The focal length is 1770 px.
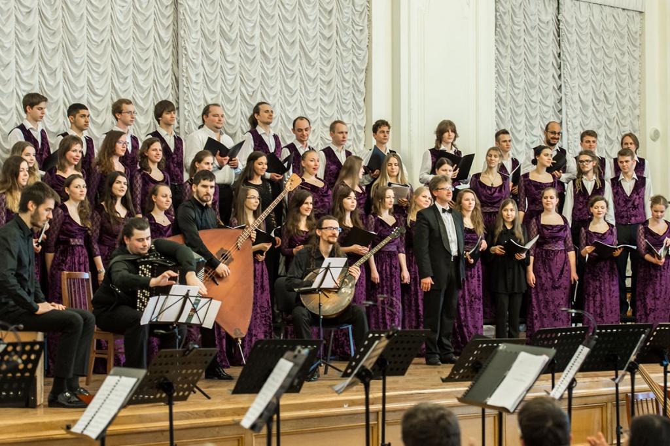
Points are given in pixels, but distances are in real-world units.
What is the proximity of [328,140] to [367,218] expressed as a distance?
16.5 feet

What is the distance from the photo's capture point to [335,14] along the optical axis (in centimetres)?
2097

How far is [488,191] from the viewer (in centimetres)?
1734

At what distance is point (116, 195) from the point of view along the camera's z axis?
13641 millimetres

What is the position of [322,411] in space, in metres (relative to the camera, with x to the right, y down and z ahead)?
(-0.08, 1.20, 11.23)

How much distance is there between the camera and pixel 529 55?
23.6m

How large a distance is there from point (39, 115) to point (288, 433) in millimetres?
4984

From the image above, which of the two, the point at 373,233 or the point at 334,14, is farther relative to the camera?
the point at 334,14

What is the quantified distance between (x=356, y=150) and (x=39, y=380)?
35.1 feet

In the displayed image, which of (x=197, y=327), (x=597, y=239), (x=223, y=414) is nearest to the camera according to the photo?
(x=223, y=414)

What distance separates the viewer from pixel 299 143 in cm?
1741

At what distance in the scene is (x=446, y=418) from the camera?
6.01 meters

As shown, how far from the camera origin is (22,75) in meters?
17.0

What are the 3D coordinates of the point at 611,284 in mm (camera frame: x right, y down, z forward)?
(2646, 585, 16906)

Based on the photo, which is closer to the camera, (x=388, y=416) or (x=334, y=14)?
(x=388, y=416)

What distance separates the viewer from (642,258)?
56.9ft

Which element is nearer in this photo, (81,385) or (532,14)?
(81,385)

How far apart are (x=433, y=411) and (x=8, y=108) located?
443 inches

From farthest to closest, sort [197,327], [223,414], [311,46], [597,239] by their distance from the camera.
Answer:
[311,46] → [597,239] → [197,327] → [223,414]

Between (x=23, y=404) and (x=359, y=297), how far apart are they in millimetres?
4777

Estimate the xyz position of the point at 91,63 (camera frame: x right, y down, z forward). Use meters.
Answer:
(-2.46, -1.61, 17.81)

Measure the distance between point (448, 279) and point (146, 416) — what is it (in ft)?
17.2

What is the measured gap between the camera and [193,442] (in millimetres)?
10445
